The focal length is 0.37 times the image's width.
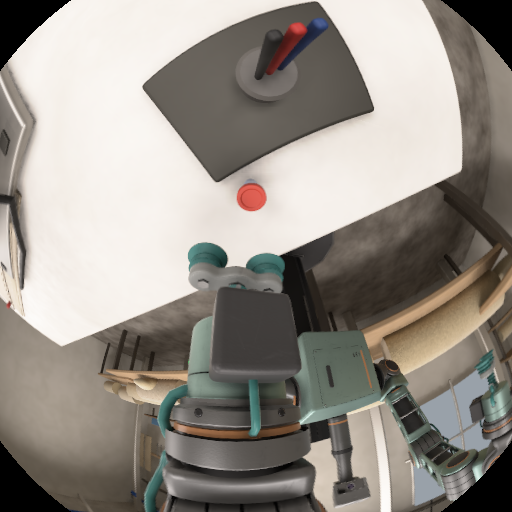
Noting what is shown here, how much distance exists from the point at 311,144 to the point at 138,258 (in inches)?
16.39

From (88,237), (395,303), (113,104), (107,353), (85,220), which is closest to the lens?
(113,104)

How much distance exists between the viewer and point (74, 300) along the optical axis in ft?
1.67

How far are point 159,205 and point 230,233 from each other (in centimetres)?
14.2

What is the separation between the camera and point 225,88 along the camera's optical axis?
174mm

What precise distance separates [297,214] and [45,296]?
1160 mm

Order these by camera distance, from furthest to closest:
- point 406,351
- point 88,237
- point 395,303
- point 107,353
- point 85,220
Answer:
point 107,353
point 395,303
point 406,351
point 88,237
point 85,220

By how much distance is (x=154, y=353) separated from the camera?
3.03m

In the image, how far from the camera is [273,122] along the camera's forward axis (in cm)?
21.0

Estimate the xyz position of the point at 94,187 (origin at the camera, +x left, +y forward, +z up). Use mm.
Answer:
(306, 253, 130)

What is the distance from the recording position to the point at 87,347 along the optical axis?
2.59m

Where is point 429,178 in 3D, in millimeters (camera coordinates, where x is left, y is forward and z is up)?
(-376, 265, 168)

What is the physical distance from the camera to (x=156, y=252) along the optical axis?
0.37 meters

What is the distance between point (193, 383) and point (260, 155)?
0.27m

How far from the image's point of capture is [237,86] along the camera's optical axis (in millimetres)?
173

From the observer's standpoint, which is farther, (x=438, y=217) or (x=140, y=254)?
(x=438, y=217)

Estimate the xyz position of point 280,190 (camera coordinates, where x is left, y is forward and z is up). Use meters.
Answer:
(-0.040, 0.298, 0.107)

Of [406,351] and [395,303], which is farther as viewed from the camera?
[395,303]

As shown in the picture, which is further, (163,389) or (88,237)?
(163,389)

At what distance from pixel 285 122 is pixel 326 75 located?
9.6 cm

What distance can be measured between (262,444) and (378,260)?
6.353 ft

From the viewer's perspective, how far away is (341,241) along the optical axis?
4.580 feet

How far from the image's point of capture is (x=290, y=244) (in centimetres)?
37.7
